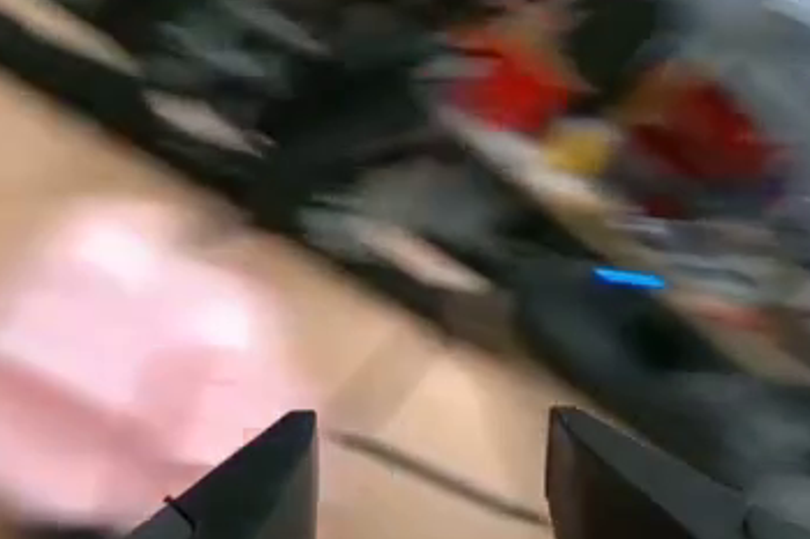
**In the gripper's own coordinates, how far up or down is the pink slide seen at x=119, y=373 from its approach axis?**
108mm down

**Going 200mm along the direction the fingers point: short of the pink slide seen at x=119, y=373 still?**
Yes

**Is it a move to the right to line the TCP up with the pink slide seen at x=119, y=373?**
No

